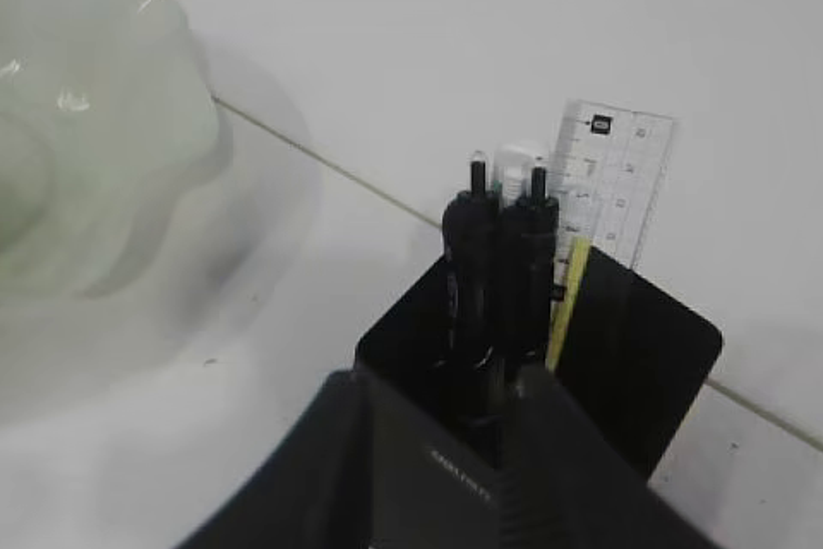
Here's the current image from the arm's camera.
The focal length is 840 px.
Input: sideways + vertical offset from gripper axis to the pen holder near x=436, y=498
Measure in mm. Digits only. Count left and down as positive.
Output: (-2, +88)
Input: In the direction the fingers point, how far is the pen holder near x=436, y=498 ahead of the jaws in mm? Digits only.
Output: 74
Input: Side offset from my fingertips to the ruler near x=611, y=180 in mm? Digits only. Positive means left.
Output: -50
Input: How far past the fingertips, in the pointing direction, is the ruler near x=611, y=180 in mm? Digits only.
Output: 110
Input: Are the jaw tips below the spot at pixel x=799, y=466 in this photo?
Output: no
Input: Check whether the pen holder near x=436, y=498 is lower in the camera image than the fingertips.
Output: yes
